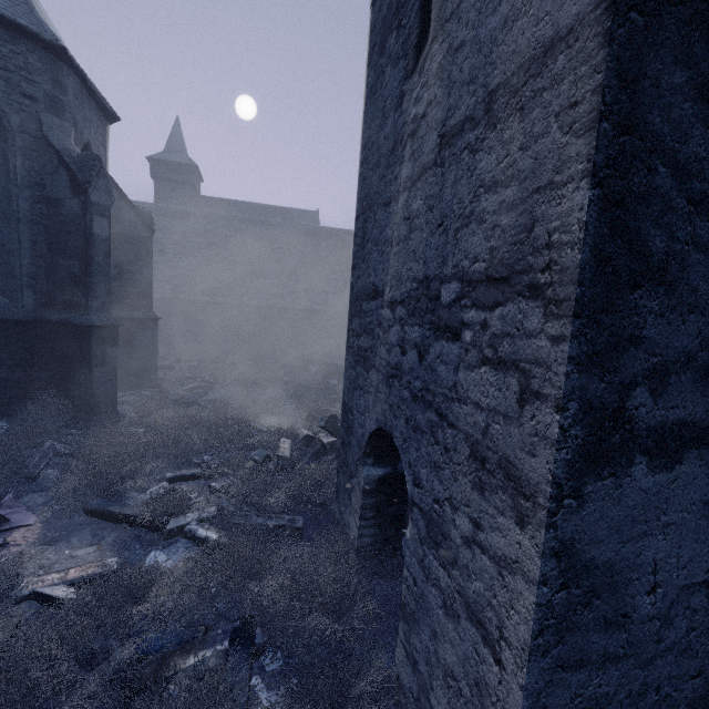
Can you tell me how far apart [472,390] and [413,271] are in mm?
1150

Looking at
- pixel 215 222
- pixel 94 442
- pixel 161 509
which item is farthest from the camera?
pixel 215 222

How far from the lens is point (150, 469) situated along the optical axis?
5.98 metres

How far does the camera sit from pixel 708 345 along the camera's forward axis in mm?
1521

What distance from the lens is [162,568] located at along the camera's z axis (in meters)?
3.56

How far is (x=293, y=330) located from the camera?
21094 mm

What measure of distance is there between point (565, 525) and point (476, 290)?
115 cm

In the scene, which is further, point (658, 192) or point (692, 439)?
point (692, 439)

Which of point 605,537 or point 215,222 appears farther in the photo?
point 215,222

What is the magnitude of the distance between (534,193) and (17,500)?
6833mm

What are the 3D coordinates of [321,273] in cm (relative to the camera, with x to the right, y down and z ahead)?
(-215, -537, 2338)

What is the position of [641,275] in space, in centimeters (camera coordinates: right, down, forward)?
(112, -31, 138)

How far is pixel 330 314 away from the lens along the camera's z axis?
21.6 m

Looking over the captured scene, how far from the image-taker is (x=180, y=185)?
3381cm

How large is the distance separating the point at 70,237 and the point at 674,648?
375 inches

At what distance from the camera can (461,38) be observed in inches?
85.0

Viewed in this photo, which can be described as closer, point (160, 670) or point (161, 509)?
point (160, 670)

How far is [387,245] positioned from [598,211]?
213cm

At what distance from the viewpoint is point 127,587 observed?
11.0 feet

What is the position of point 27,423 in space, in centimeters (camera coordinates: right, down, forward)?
(-571, 121, 619)

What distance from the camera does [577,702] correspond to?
1566mm

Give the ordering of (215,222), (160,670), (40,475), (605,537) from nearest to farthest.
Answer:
(605,537) < (160,670) < (40,475) < (215,222)

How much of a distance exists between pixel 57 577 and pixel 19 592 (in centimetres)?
27
